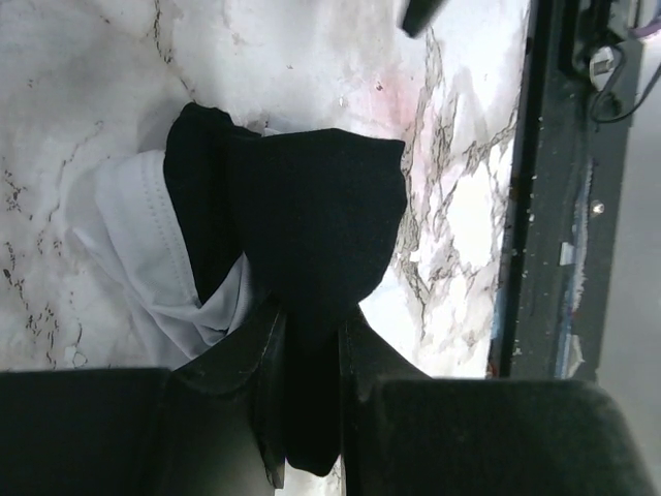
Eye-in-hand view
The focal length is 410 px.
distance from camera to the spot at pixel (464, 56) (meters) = 0.207
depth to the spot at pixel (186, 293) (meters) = 0.122
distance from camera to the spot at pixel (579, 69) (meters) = 0.259
